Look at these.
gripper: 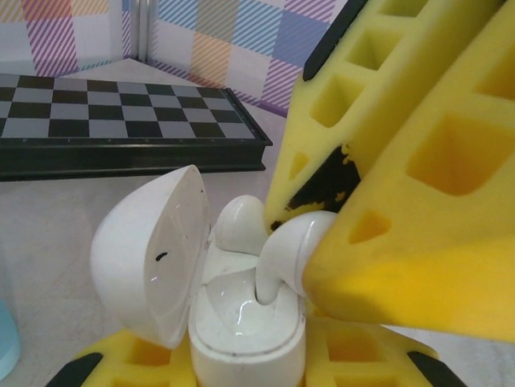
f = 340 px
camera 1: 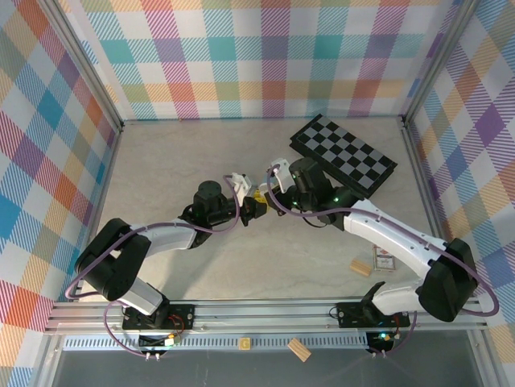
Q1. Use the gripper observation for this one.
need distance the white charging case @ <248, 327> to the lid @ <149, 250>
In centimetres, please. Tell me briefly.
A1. The distance separating the white charging case @ <248, 327> and the lid @ <149, 250> is roughly 2.0 centimeters.

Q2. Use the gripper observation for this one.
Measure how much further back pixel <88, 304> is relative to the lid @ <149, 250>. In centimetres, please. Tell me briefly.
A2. Depth-wise, pixel <88, 304> exceeds the lid @ <149, 250> by 20.3 centimeters.

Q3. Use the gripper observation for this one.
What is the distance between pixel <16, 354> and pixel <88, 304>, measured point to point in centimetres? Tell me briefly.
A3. distance from pixel <16, 354> to pixel <88, 304> is roughly 5.7 centimeters

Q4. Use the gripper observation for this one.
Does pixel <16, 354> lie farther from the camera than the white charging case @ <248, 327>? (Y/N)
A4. Y

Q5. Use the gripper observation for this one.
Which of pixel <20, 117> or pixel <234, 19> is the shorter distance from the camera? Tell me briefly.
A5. Of pixel <20, 117> and pixel <234, 19>, the camera is closer to pixel <20, 117>.

